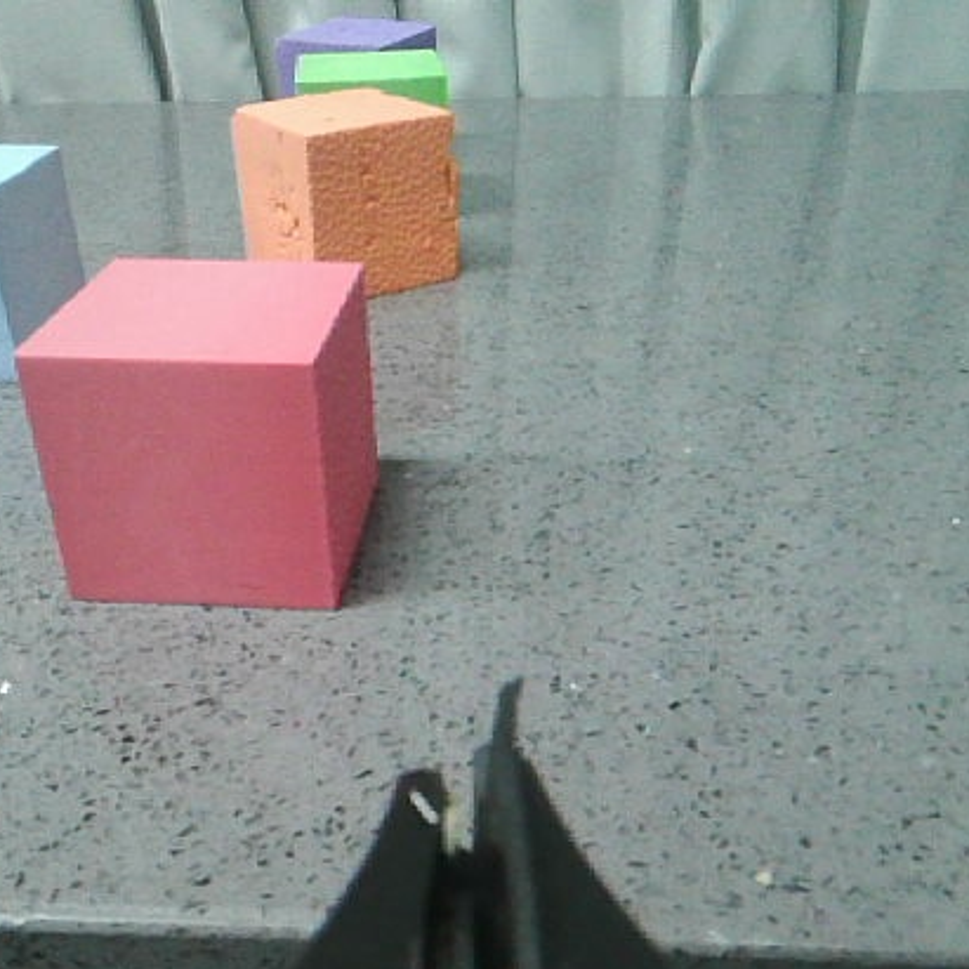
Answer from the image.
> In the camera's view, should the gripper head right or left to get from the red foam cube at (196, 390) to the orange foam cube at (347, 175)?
right
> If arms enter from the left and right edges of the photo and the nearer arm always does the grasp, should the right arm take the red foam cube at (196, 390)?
no
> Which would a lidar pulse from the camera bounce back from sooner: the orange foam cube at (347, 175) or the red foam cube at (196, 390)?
the red foam cube
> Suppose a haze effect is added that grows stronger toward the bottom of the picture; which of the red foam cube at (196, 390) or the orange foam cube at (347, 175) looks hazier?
the red foam cube
